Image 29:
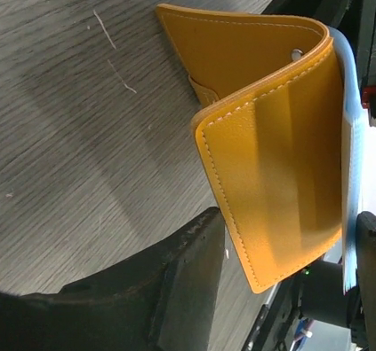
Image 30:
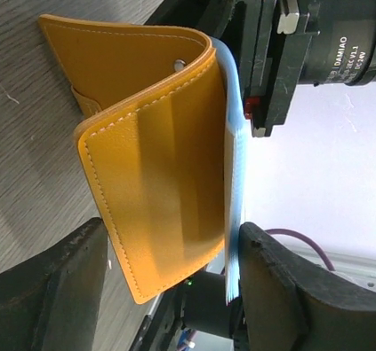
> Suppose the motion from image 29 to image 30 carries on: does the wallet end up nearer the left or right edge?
Left.
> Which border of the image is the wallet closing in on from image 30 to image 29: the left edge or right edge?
Right edge.
